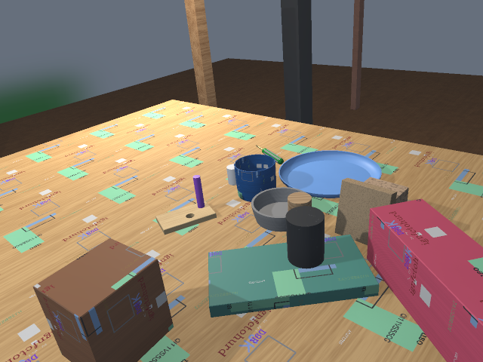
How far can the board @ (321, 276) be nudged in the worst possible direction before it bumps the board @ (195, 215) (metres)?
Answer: 0.097 m.
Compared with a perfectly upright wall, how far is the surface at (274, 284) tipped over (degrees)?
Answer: 90°.
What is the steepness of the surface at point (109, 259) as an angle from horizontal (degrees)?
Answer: 0°.
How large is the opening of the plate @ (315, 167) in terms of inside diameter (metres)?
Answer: 0.170 m.
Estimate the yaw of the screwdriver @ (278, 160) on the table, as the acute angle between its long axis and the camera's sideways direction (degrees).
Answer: 64°.
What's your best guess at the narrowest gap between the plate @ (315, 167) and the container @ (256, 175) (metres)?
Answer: 0.009 m.
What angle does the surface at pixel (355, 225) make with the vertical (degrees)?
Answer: 12°.
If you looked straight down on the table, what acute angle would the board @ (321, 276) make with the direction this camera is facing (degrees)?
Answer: 88°.
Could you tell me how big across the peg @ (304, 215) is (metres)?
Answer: 0.045 m.
